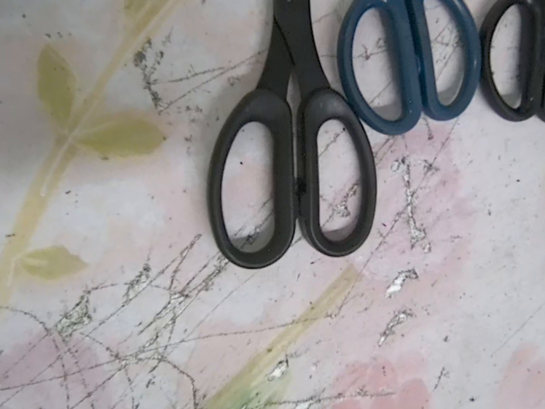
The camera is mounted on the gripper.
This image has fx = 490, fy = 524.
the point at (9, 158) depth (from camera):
18 centimetres.
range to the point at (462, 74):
22 centimetres.
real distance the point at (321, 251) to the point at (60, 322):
10 centimetres.
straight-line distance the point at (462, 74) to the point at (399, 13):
4 centimetres.
